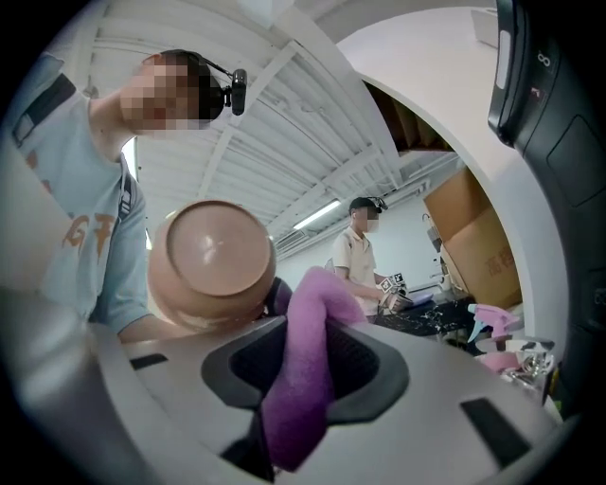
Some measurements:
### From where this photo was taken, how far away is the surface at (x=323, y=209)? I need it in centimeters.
The surface at (x=323, y=209) sits about 270.2 cm away.

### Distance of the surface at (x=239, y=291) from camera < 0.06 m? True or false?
False.

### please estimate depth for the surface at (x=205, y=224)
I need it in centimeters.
Its depth is about 8.0 cm.

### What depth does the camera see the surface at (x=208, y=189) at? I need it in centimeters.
The surface at (x=208, y=189) sits about 207.7 cm away.

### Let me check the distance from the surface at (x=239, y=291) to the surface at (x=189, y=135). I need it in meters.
I get 2.174 m.

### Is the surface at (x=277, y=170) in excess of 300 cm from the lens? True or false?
False.

